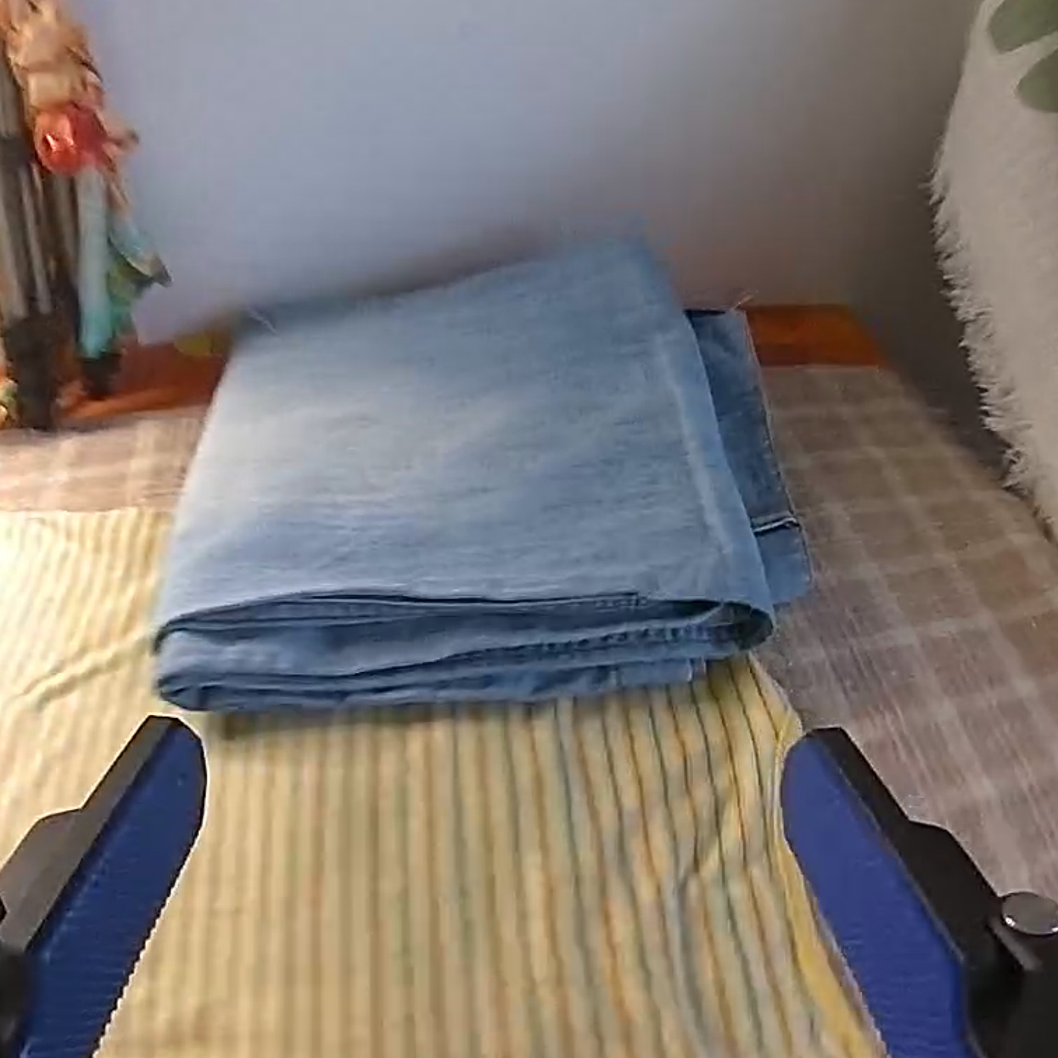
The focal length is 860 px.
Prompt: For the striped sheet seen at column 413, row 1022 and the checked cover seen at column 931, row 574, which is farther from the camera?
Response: The checked cover

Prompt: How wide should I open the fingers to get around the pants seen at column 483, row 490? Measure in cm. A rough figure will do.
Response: ~28 centimeters

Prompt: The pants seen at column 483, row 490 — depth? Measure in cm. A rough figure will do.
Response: ~35 centimeters

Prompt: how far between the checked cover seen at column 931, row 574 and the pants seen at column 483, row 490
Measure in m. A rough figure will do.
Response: ~0.22 meters

